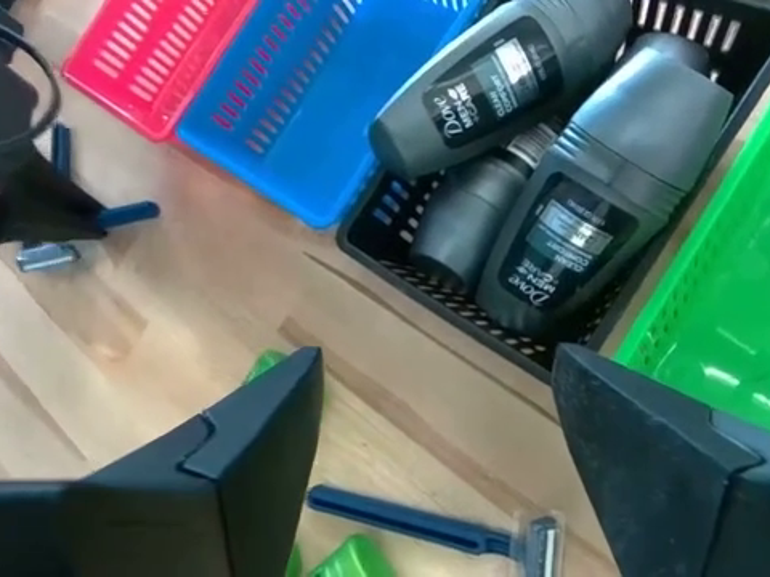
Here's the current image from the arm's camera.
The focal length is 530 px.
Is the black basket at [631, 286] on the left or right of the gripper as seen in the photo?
Confirmed: right.
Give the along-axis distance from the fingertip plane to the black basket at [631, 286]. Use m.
Close to 0.068 meters.
